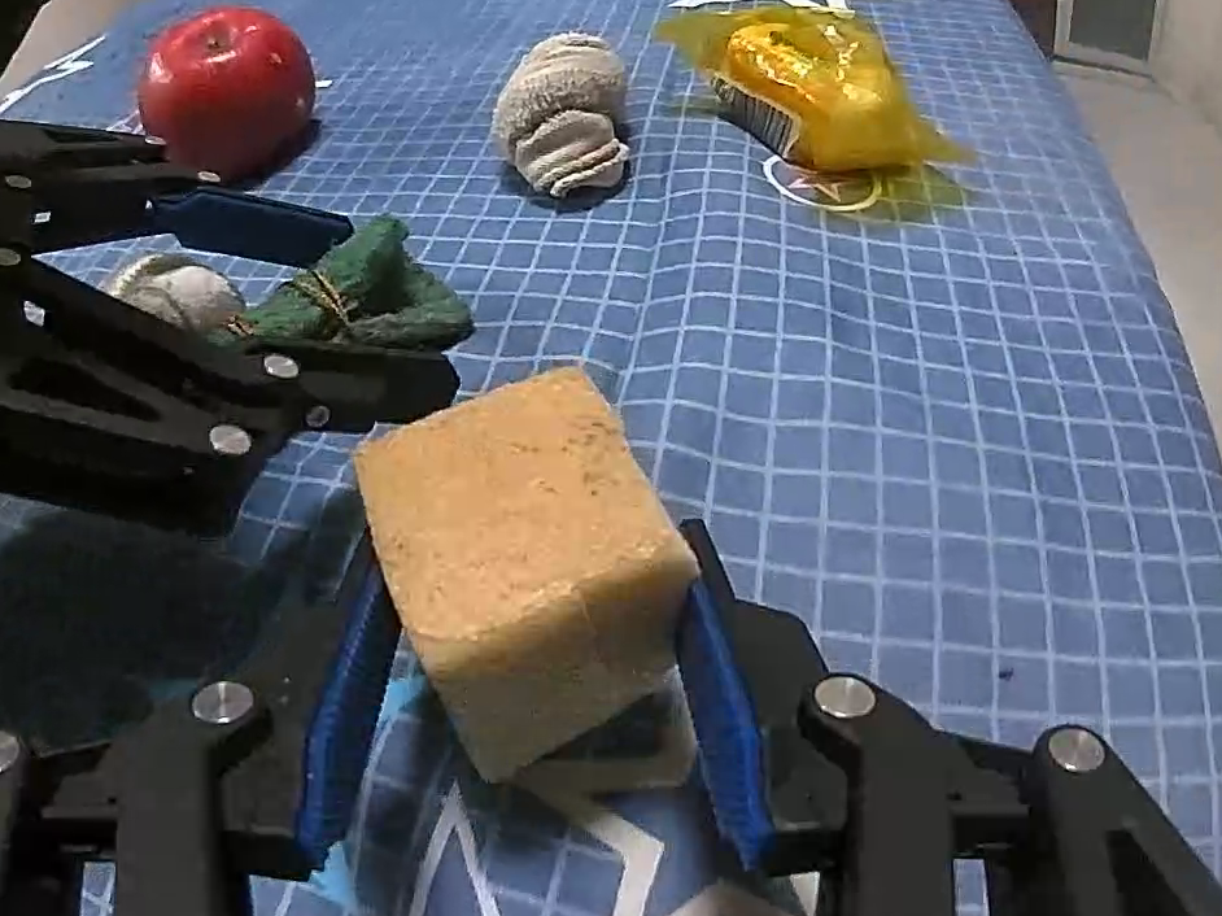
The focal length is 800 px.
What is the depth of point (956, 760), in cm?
6.8
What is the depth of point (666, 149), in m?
0.276
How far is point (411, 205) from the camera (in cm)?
27.7
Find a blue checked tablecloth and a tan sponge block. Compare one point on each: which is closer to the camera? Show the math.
Blue checked tablecloth: at (919, 410), depth ~ 17.4 cm
Tan sponge block: at (529, 540), depth ~ 10.4 cm
Depths: 10.4 < 17.4
Closer: tan sponge block
